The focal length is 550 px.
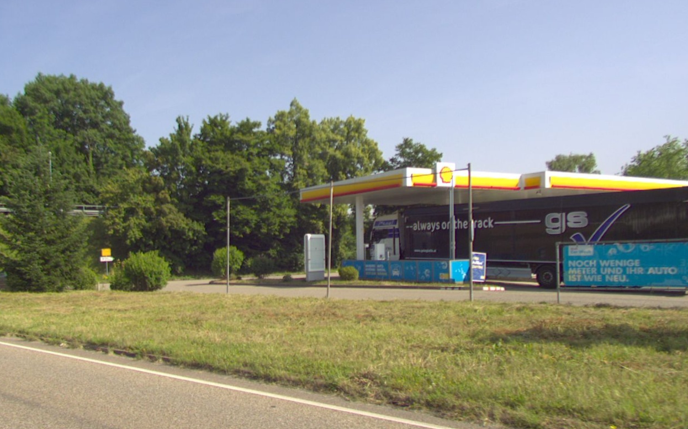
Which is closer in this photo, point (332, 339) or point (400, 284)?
point (332, 339)

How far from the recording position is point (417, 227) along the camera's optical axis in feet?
102

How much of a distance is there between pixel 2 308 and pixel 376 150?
1640 inches

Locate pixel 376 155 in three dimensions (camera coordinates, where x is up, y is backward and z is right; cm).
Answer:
(545, -5444, 293)

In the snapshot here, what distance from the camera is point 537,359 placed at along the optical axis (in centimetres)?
733

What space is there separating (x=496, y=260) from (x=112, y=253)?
110 ft

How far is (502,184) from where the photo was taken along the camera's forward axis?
31.5 meters

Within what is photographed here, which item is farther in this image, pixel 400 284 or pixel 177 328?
pixel 400 284

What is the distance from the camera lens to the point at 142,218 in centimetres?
4446

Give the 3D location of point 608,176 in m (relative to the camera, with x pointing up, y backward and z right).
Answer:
(2.01, -34.79, 15.05)

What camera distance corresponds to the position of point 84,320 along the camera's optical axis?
12.7 m

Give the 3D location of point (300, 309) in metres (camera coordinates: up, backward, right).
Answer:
(-2.52, -14.95, -1.21)

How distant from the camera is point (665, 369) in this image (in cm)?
688

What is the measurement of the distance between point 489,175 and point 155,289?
18.5 meters

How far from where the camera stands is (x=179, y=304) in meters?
17.9

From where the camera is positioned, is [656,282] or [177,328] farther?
[656,282]

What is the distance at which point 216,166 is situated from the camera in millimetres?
45638

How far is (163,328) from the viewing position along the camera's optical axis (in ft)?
35.6

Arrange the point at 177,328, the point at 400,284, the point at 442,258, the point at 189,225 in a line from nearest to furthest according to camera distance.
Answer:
the point at 177,328, the point at 400,284, the point at 442,258, the point at 189,225

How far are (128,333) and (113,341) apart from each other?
1116 mm

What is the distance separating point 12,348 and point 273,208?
37.8 m

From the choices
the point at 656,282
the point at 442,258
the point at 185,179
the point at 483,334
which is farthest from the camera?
the point at 185,179

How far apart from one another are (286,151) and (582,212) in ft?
100
